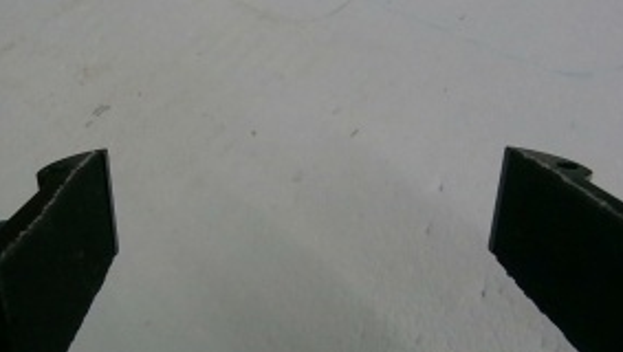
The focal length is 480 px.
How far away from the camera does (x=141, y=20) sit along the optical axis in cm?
26.5

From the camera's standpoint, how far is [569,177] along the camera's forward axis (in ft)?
0.287

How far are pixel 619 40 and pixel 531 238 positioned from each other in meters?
0.178

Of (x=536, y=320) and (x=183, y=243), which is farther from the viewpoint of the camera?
(x=183, y=243)

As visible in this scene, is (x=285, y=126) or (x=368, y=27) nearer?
(x=285, y=126)

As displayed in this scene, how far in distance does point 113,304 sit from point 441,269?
12.0 cm

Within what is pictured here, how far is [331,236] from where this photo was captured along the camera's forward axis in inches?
7.29

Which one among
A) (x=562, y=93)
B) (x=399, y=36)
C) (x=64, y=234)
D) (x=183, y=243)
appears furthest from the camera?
(x=399, y=36)

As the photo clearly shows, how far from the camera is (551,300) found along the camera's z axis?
0.302 ft

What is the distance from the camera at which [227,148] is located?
0.210m

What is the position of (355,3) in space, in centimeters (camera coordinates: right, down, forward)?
(2.3, -9.3, 25.8)

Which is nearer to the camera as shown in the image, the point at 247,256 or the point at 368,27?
the point at 247,256

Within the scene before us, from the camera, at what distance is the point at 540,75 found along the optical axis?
0.723 feet

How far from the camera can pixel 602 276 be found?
81 mm

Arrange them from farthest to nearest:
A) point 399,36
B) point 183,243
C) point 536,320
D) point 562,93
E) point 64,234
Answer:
1. point 399,36
2. point 562,93
3. point 183,243
4. point 536,320
5. point 64,234

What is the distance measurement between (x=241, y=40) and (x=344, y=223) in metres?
0.119

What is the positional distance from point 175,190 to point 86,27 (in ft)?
0.452

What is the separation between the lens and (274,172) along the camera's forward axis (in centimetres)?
20.2

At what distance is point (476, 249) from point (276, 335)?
7.7 cm

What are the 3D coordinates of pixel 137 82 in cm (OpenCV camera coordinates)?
(-9.0, -4.8, 23.7)

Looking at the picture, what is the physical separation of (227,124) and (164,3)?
0.108 m

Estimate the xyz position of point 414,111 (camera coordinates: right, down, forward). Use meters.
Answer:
(0.044, -0.029, 0.215)

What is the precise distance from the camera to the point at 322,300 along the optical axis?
0.172 meters
